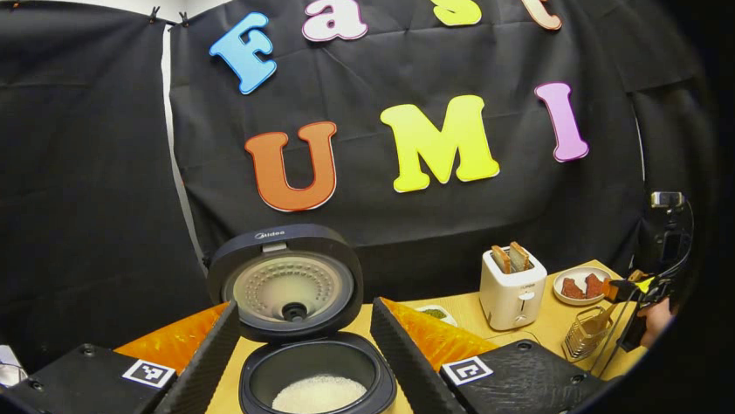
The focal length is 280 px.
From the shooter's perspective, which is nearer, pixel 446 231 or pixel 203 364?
pixel 203 364

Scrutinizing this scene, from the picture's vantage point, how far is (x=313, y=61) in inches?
30.85

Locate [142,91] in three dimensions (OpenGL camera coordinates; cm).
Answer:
(-77.2, 45.4, -65.9)

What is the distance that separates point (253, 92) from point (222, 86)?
13.7 cm

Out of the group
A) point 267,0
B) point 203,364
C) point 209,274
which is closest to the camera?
point 203,364

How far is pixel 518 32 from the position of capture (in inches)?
26.44

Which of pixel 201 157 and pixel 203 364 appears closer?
pixel 203 364

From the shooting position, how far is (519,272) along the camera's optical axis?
51.1 centimetres

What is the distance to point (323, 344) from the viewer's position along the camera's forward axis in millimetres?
399

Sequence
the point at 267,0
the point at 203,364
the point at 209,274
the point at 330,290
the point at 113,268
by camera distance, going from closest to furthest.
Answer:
the point at 203,364
the point at 209,274
the point at 330,290
the point at 113,268
the point at 267,0

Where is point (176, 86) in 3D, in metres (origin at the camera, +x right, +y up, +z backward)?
(-0.710, 0.520, -0.783)

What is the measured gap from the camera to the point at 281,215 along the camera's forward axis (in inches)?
34.41

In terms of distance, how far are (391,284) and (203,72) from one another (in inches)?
42.16

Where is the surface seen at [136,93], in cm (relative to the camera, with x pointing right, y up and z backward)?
(-77.8, 43.3, -63.6)

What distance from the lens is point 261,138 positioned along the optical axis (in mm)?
831

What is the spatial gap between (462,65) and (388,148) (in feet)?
1.282

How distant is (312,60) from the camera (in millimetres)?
784

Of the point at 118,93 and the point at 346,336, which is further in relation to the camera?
the point at 118,93

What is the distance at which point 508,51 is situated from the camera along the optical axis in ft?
2.279

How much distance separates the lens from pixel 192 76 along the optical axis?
785mm

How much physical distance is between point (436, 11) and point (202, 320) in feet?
3.440

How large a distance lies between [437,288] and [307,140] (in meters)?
0.673

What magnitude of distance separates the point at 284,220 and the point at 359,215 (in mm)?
248
